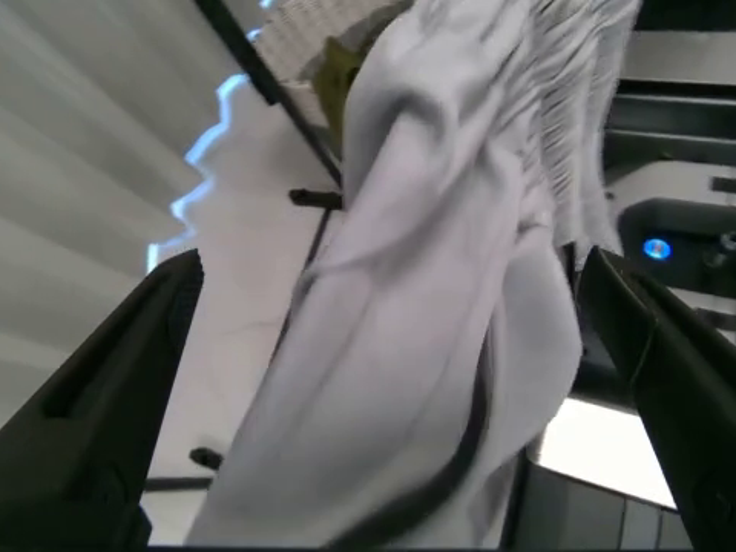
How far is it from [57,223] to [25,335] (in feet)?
0.919

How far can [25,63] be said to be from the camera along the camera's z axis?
1058 millimetres

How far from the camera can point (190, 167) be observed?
1.513 m

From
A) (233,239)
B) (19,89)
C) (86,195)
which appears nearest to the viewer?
(19,89)

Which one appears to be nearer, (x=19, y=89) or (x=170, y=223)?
(x=19, y=89)

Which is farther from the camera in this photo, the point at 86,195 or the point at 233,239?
the point at 233,239

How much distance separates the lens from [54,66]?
1.107m

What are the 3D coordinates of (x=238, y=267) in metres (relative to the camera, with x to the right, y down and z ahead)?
(-0.364, -0.023, 1.396)

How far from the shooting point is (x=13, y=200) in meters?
1.095

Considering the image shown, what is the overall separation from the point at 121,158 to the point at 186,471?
83.6 cm

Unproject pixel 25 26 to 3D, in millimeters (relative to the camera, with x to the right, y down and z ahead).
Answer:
(-737, -537, 1040)

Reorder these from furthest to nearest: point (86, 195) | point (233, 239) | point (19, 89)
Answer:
1. point (233, 239)
2. point (86, 195)
3. point (19, 89)

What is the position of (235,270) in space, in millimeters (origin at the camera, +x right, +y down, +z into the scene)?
(-372, -15, 1393)

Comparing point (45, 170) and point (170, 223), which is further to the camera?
point (170, 223)

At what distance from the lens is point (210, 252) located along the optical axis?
1.437 meters

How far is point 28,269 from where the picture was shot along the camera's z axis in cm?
115.7

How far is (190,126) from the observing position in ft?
5.046

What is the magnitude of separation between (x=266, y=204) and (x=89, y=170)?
0.464 meters

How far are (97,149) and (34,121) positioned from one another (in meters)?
0.167

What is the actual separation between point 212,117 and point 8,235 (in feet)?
2.371

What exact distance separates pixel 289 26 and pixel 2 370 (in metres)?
1.025

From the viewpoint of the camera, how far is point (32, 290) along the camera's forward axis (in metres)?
1.177

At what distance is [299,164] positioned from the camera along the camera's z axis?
1464mm
